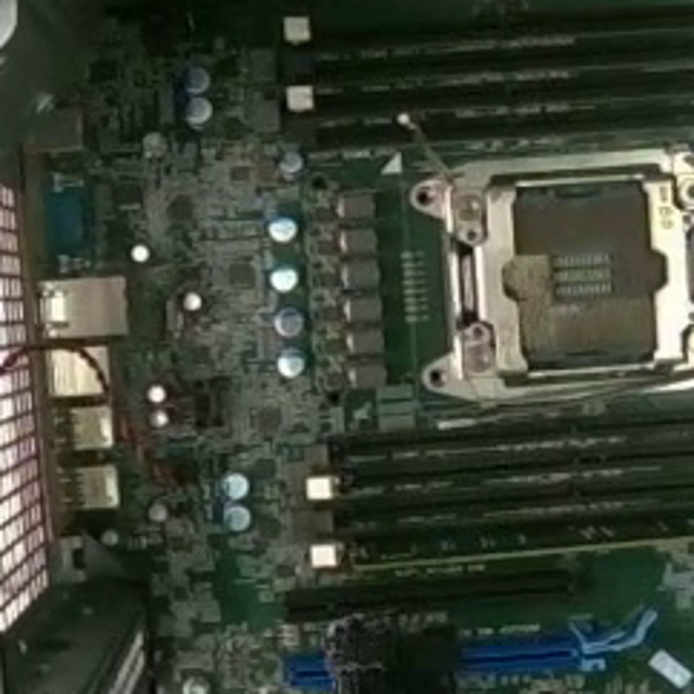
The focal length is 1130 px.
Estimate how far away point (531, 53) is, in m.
0.35
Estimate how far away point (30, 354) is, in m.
0.31
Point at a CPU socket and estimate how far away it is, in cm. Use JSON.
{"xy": [580, 279], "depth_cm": 34.8}
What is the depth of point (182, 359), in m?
0.35
